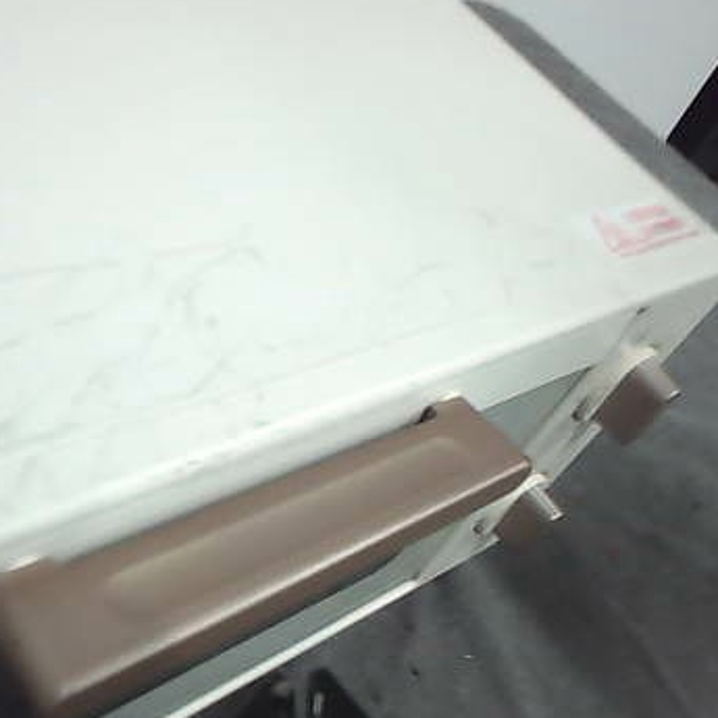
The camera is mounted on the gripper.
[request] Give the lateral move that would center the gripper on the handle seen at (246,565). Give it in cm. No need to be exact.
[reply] 1 centimetre left
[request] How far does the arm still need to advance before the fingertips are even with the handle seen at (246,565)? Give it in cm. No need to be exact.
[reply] 6 centimetres
